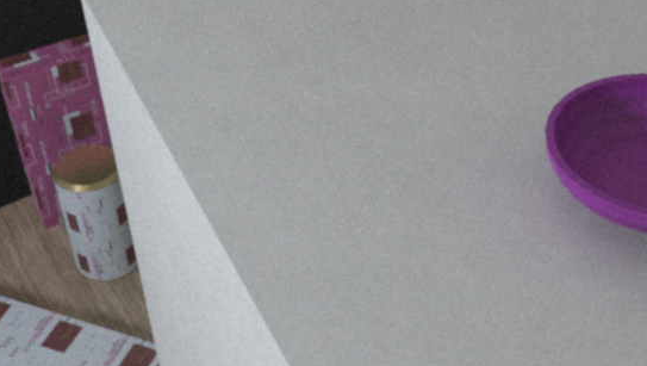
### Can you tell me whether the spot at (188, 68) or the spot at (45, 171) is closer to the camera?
the spot at (188, 68)

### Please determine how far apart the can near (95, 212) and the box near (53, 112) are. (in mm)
116 millimeters

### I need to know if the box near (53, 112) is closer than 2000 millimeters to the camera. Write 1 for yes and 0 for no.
1

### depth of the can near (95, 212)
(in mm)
939 millimeters

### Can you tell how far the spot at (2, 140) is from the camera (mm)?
1278 millimeters

